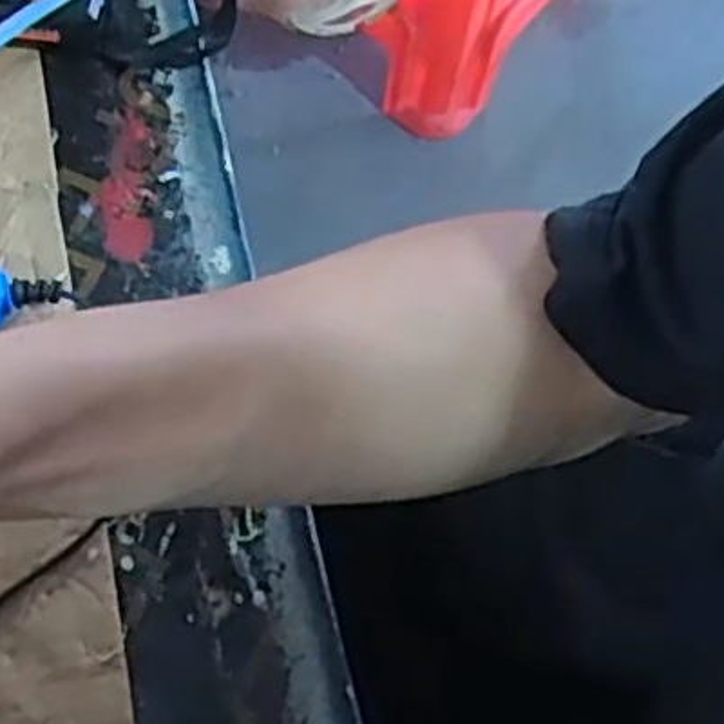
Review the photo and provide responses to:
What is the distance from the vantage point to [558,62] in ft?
4.635

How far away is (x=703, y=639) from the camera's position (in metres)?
0.466

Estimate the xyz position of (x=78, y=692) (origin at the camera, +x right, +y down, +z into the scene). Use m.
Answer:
(-0.102, 0.118, 0.404)

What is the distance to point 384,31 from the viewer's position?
1.274 meters

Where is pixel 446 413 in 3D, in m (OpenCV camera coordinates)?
(0.024, 0.015, 0.348)

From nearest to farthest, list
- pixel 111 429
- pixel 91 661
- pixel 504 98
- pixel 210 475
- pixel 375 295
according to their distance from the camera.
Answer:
pixel 111 429 → pixel 210 475 → pixel 375 295 → pixel 91 661 → pixel 504 98

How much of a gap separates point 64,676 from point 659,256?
0.249 m

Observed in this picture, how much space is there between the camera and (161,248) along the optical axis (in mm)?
472

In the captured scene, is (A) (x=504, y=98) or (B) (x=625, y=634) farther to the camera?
(A) (x=504, y=98)

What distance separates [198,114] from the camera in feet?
1.632

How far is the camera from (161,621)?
1.378 feet

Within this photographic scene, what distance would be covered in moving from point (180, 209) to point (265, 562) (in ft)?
0.510

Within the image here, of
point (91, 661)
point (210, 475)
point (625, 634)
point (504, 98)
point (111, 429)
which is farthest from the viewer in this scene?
point (504, 98)

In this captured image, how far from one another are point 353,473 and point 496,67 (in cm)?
108.0

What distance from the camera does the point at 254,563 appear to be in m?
0.429

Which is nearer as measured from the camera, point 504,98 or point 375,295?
point 375,295

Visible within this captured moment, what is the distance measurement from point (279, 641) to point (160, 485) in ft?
0.478

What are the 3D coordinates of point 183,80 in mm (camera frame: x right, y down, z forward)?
(-81, -129, 503)

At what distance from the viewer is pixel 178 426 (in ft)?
0.947

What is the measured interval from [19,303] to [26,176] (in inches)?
2.63

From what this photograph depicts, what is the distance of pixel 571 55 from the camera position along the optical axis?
4.670ft

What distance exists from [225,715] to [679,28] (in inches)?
51.07

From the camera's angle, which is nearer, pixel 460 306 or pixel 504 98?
pixel 460 306
